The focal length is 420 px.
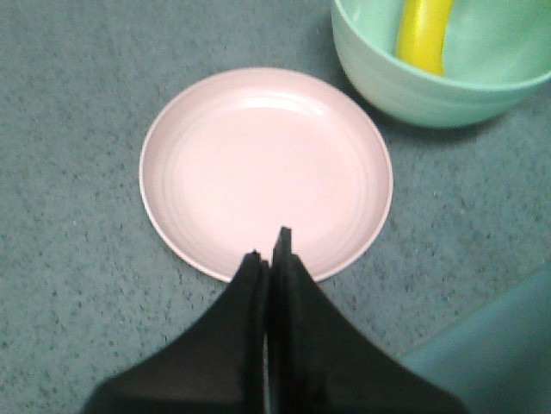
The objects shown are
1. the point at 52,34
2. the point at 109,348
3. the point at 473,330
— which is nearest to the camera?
the point at 109,348

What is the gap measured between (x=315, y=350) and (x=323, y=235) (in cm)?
26.1

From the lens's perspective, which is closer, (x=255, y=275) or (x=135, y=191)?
(x=255, y=275)

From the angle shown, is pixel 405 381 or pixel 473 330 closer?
pixel 405 381

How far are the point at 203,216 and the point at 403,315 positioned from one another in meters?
0.17

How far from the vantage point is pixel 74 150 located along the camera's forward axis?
358 mm

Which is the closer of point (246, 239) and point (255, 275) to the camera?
point (255, 275)

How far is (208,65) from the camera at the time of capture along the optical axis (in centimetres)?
42.2

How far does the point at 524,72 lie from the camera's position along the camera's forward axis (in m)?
0.36

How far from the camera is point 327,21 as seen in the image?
46.6 cm

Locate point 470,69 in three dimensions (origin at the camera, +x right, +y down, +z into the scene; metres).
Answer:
(0.185, -0.113, 0.406)

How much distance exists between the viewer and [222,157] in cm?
36.1

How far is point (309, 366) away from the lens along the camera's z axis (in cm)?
6.7

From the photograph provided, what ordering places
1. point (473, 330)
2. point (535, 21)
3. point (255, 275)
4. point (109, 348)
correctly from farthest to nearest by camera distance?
point (535, 21)
point (473, 330)
point (109, 348)
point (255, 275)

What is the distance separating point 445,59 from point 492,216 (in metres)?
0.16

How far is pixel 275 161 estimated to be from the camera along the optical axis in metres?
0.36

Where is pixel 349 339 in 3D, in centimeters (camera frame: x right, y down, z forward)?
(1.3, 2.7, 7.6)

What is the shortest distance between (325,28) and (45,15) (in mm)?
294

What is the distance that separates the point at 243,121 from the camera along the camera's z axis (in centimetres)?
38.1

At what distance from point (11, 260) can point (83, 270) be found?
0.05m

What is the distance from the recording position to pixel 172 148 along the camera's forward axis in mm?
351

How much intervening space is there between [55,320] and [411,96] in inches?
11.77

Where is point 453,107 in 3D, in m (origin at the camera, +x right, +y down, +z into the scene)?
(0.138, -0.063, 0.331)
